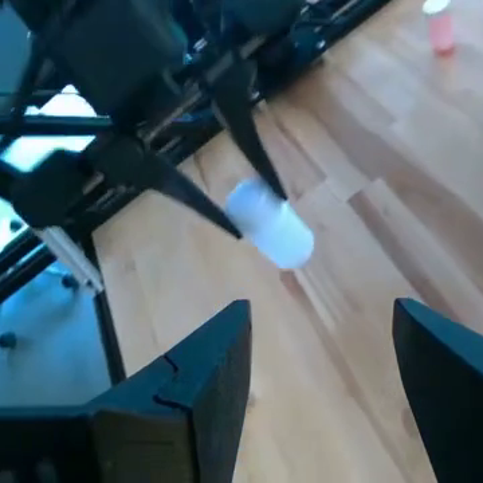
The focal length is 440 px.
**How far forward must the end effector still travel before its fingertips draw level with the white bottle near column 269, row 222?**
15.2 centimetres

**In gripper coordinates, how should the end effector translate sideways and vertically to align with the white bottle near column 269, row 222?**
Left by 2.2 centimetres / down by 2.4 centimetres

